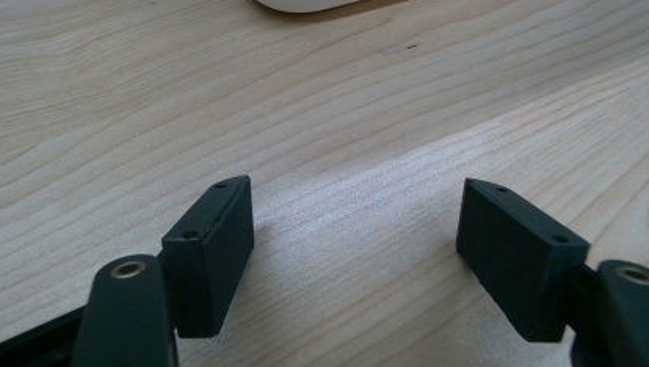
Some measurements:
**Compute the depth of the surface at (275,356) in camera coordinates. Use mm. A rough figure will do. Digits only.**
91

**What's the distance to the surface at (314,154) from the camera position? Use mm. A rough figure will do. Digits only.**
123

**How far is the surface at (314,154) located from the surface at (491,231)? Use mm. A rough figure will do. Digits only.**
65

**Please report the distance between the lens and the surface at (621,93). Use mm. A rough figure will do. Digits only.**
139

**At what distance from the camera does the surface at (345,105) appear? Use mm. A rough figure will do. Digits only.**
135

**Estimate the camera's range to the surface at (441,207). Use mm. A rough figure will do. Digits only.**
113

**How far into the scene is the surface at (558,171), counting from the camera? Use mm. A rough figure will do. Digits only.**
120

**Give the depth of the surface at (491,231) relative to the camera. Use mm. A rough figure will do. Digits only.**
79

